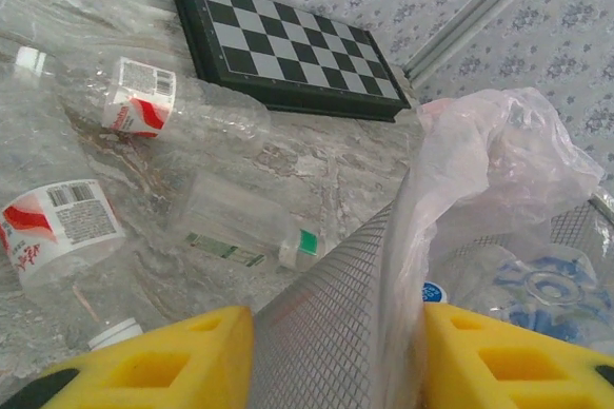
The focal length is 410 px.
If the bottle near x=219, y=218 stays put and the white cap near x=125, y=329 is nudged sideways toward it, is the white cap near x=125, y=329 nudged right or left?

right

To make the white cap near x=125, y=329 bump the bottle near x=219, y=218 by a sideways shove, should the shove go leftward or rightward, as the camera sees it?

rightward

